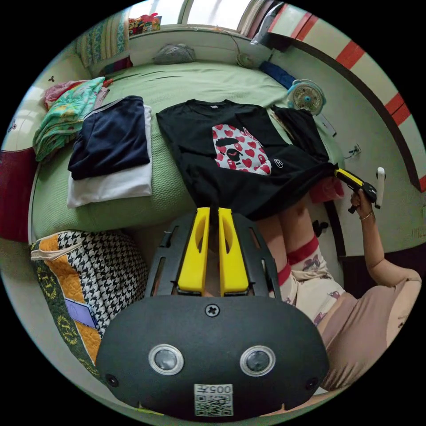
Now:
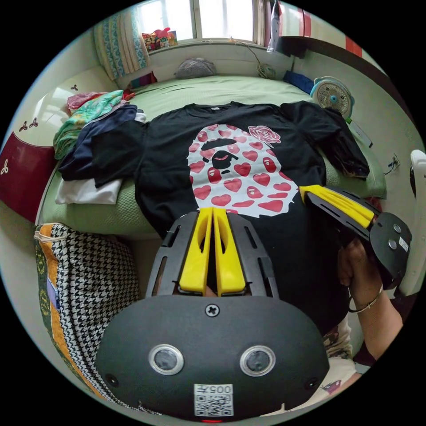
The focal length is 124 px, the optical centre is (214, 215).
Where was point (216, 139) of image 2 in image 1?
[224, 138]
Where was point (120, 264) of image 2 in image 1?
[134, 254]
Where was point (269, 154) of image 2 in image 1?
[261, 152]
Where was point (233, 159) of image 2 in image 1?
[240, 155]
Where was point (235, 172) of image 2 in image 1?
[244, 165]
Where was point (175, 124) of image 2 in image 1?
[185, 120]
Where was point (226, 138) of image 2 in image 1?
[231, 138]
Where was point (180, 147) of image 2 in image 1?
[198, 144]
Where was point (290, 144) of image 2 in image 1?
[273, 143]
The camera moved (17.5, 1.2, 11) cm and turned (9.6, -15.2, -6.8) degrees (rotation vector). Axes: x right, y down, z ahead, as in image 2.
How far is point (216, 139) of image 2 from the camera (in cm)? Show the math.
Match in image 1: (224, 138)
Lens distortion: too large to triangulate
Depth ≈ 31.9 cm
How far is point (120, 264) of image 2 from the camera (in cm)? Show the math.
Match in image 1: (134, 254)
Lens distortion: too large to triangulate
Depth ≈ 48.0 cm
